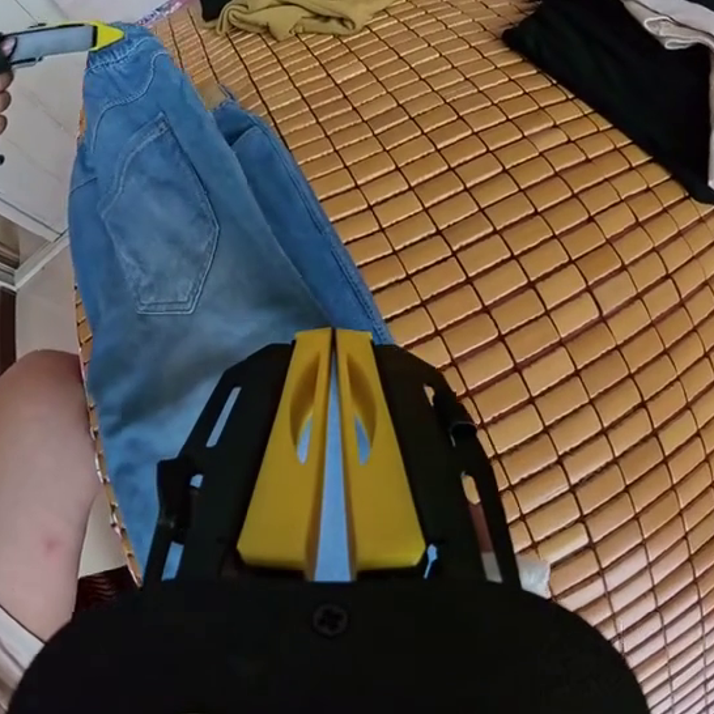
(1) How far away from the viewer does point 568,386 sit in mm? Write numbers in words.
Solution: two hundred twenty-three millimetres
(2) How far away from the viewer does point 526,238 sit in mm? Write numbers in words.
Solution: two hundred forty-two millimetres
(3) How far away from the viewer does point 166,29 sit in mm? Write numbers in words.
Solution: three hundred ninety-three millimetres
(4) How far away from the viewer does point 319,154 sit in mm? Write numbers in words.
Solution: two hundred eighty-five millimetres
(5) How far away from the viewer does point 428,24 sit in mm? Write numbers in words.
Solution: three hundred three millimetres
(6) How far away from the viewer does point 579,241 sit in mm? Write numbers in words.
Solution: two hundred thirty-four millimetres
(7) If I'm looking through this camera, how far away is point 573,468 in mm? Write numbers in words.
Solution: two hundred fourteen millimetres
